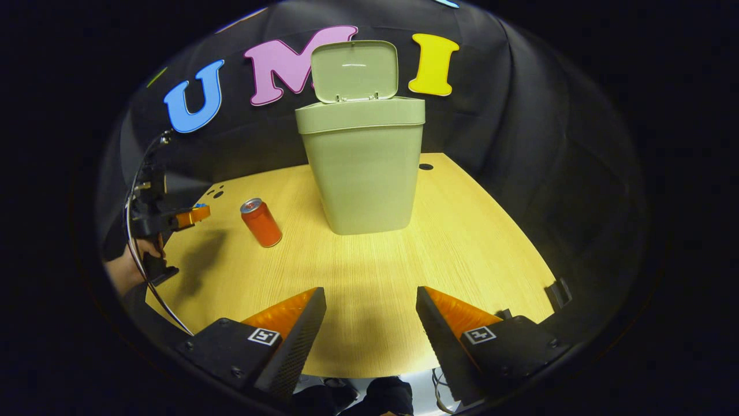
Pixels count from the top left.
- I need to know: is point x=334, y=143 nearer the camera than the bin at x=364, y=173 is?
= Yes.
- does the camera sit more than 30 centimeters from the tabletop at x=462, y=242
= Yes.
